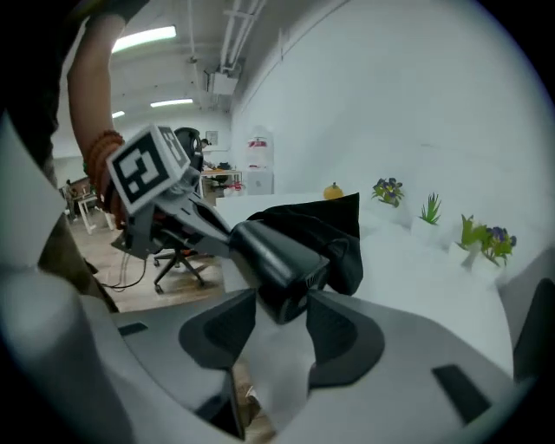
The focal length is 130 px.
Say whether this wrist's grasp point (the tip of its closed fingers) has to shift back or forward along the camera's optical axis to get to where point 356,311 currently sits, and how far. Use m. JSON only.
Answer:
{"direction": "back", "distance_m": 0.053}

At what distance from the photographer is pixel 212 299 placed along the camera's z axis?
7.0 centimetres

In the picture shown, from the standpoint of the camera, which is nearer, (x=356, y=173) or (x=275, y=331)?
(x=275, y=331)

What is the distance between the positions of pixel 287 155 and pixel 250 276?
117.9 centimetres

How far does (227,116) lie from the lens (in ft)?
11.832

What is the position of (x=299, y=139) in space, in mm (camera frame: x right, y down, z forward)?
(160, -654, 897)

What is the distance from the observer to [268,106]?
1.268 m

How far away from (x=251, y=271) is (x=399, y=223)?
1.895 ft

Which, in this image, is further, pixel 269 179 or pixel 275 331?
pixel 269 179

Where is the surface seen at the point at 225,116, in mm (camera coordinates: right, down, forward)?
(-1839, -3727, 3589)

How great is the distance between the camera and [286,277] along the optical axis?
93 mm

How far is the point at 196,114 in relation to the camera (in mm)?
3138

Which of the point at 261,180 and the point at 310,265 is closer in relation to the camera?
the point at 310,265

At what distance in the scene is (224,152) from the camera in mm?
3975

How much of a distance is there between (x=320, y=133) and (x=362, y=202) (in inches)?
19.94

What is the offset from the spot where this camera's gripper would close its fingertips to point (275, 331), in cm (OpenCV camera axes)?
(0.3, 5.4, 0.1)

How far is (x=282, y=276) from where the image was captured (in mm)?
94

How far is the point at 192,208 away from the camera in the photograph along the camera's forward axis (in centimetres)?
14.6

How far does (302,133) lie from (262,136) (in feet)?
1.851

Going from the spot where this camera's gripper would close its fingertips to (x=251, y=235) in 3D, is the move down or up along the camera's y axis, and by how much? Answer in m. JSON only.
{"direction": "up", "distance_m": 0.042}

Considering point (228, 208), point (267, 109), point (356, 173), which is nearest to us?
point (228, 208)

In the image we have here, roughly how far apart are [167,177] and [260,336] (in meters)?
0.167

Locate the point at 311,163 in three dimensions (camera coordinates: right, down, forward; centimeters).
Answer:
(22.4, -41.2, 82.8)

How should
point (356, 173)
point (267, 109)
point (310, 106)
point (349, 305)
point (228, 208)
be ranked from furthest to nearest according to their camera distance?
point (267, 109)
point (310, 106)
point (356, 173)
point (228, 208)
point (349, 305)

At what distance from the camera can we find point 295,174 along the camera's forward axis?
102.4 centimetres

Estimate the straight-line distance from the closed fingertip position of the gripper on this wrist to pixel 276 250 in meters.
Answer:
0.031

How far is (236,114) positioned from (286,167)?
3.267 meters
